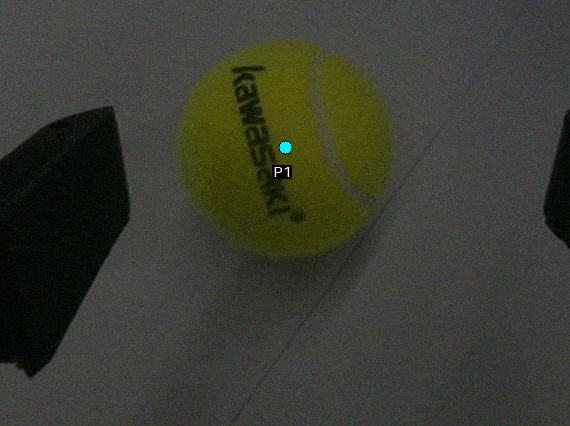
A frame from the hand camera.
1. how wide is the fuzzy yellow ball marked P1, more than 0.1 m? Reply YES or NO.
NO
